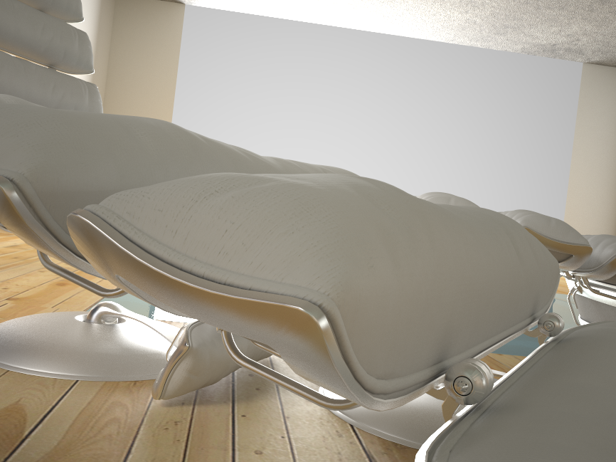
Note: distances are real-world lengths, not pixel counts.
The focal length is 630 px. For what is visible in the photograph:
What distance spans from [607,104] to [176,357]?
293 inches

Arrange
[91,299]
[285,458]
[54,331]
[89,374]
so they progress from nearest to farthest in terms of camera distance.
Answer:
1. [285,458]
2. [89,374]
3. [54,331]
4. [91,299]

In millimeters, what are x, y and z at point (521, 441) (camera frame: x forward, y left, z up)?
(242, -81, -79)

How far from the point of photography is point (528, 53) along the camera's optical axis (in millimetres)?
7172

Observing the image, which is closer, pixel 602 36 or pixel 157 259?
pixel 157 259

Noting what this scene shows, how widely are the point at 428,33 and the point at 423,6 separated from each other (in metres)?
0.88

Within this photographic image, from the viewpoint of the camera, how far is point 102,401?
1112 mm

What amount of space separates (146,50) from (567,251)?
20.9 ft

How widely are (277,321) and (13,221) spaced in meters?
0.15

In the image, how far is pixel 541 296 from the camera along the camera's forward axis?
59 centimetres

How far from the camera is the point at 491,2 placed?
18.7ft

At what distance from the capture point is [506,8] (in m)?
5.82

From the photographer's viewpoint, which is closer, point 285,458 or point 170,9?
point 285,458

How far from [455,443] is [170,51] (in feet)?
22.9

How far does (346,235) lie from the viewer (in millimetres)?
232

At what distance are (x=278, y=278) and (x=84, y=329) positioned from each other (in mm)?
1271

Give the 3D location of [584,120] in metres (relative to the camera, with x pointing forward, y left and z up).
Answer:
(7.31, -3.18, 1.27)

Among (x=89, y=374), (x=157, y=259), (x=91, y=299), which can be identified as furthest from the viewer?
(x=91, y=299)

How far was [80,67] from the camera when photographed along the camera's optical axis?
1.77 m

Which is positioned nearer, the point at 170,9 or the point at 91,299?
the point at 91,299

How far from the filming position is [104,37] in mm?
6391

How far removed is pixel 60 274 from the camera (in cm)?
40

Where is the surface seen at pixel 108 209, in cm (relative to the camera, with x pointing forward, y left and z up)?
(25, 8, 1)
